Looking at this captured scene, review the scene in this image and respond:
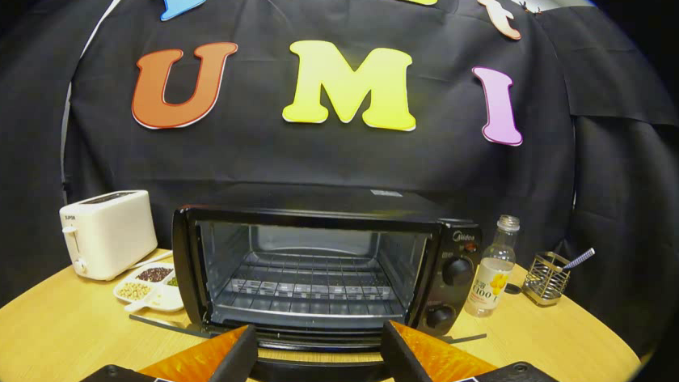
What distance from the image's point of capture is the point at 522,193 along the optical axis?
724mm

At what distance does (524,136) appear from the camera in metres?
0.706

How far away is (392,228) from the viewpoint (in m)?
0.233

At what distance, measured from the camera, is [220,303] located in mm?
275

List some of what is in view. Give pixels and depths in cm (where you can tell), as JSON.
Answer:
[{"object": "white toaster", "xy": [107, 232], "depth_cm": 31.5}, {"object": "wire holder", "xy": [548, 278]}, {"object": "wooden table", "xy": [50, 329]}, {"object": "clear bottle", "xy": [491, 269]}, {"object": "black electric oven", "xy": [325, 265], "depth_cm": 42.3}]

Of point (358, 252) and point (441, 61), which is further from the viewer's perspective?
point (441, 61)

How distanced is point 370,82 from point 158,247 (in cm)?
76.9

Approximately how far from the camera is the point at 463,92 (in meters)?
0.672

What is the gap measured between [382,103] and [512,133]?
456mm

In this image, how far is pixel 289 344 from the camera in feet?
0.823

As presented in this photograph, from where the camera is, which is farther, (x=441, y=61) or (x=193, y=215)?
(x=441, y=61)

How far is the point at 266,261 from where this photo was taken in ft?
1.346

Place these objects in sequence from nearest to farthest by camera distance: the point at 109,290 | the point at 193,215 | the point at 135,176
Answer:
the point at 193,215, the point at 109,290, the point at 135,176

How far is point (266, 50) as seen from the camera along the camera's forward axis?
0.598 metres

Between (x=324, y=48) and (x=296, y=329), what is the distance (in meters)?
0.739

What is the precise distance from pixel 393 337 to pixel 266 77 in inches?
26.99

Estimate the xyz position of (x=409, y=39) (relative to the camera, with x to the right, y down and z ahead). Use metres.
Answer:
(0.224, -0.545, 0.658)

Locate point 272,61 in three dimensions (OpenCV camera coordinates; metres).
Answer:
(-0.170, -0.402, 0.603)
